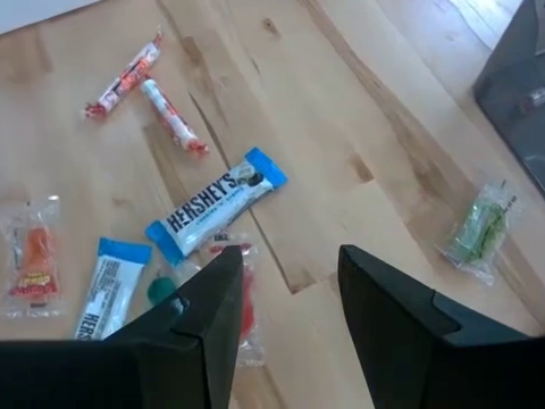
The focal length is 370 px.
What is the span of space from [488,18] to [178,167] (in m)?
0.280

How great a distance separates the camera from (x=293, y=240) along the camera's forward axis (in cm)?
24.1

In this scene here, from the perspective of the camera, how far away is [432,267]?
236mm

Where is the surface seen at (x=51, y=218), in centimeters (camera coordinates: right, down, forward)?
(-14.8, 1.0, 24.3)

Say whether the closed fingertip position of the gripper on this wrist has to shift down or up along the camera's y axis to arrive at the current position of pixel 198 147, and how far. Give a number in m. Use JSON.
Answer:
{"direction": "up", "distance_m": 0.058}

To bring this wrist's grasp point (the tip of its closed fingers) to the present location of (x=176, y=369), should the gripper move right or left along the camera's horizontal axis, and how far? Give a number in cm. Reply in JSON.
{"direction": "left", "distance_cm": 2.0}

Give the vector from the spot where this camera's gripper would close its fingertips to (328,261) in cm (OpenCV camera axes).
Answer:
(2.7, 1.8, 12.7)

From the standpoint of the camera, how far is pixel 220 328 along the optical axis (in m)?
0.070

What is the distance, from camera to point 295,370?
215 millimetres

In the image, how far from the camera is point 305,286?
0.231m

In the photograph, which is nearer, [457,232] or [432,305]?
[432,305]

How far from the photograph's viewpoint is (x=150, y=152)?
0.856ft

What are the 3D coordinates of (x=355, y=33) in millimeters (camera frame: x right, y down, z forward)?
(67, -138, 299)

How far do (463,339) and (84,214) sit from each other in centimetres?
24.3

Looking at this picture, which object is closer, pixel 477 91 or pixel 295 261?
pixel 295 261

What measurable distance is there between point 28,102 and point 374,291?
299mm

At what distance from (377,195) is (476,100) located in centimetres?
11.2

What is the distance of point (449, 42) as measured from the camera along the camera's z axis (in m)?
0.297

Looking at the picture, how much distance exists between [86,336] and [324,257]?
0.148 m

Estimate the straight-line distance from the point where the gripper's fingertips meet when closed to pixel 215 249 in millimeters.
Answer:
132

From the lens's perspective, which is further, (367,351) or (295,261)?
(295,261)

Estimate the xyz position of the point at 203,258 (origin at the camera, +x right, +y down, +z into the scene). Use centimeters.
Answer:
(-4.3, 3.4, 23.2)

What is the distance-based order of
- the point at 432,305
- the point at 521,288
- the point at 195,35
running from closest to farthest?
the point at 432,305
the point at 521,288
the point at 195,35

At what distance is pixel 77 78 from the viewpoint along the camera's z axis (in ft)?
0.925

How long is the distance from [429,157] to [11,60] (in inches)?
12.99

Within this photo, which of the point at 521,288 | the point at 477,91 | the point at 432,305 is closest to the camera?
the point at 432,305

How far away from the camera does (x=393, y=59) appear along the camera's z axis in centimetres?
29.0
